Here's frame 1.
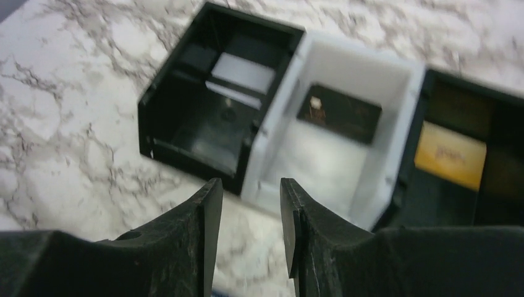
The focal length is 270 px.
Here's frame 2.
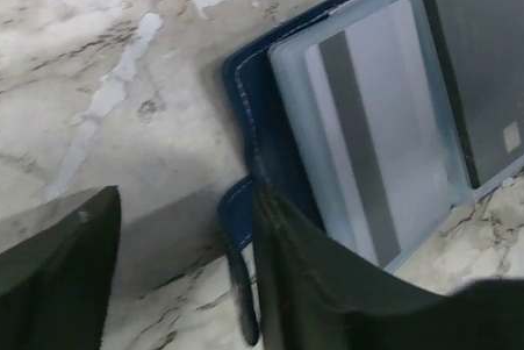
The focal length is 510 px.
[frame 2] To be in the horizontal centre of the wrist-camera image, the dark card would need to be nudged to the left.
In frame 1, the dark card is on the right.
